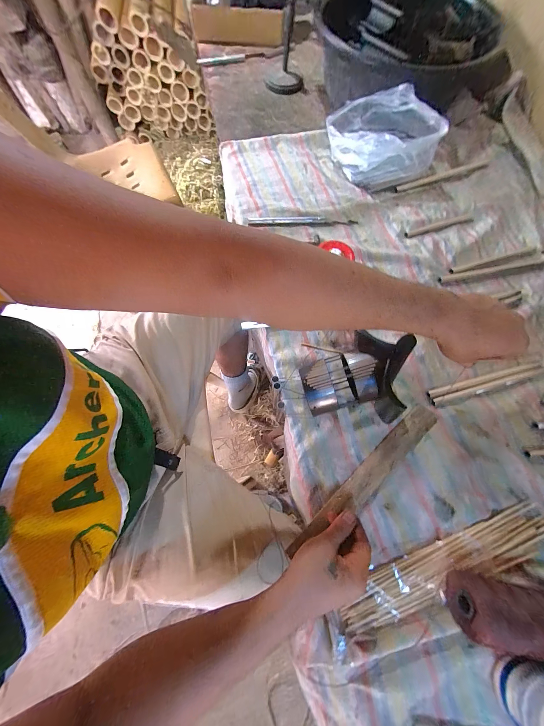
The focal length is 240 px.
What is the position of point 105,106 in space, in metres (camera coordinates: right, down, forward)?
(-0.824, -1.267, 1.212)

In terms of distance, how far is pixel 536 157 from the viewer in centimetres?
56.5

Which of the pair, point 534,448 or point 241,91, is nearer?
point 534,448

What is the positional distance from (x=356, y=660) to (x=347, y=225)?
0.71m

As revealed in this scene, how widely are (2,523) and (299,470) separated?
0.32 m

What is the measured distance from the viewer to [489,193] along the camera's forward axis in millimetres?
557

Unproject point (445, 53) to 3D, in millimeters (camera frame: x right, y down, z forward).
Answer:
(354, -631, 498)

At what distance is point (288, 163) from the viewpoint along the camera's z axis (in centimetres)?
59.3

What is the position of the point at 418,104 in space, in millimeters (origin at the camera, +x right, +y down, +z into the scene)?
(294, -519, 492)

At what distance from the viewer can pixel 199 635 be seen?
0.887ft

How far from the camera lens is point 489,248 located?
1.670 ft

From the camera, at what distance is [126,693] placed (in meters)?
0.24

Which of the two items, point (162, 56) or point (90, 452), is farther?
point (162, 56)

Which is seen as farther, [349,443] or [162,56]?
[162,56]

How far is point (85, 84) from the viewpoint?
1.16 m

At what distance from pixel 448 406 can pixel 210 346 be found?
1.563 feet

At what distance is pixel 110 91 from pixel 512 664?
2.11 meters

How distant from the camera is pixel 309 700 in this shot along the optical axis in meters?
0.35

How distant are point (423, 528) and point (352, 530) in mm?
131

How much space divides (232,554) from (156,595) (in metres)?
0.12

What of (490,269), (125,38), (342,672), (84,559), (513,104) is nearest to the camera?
(84,559)

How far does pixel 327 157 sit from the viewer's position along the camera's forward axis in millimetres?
595

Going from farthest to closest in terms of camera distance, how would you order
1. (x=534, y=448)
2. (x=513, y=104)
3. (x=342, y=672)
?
(x=513, y=104), (x=534, y=448), (x=342, y=672)
